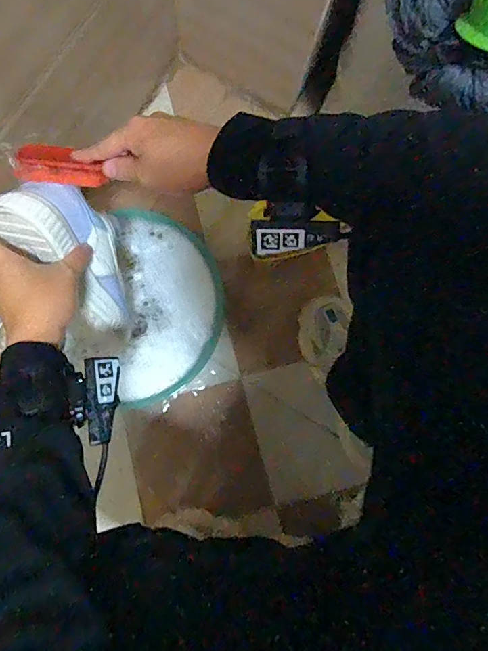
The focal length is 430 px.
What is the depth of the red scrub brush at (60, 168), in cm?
41.8
